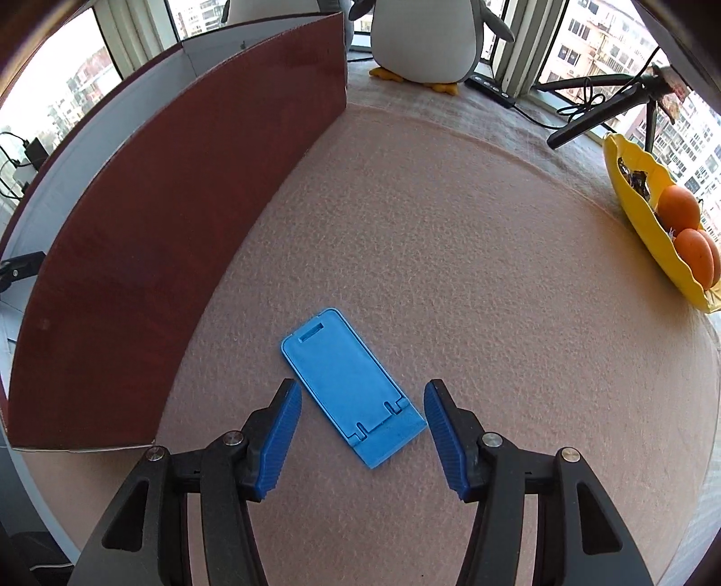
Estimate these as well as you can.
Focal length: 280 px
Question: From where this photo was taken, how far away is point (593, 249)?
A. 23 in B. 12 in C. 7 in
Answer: C

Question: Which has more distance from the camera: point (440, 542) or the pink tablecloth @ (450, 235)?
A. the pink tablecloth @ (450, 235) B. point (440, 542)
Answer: A

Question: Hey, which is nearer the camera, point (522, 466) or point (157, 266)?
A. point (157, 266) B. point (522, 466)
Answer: B

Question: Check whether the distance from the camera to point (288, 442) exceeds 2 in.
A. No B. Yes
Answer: B

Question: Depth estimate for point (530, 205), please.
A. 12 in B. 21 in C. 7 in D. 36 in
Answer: C

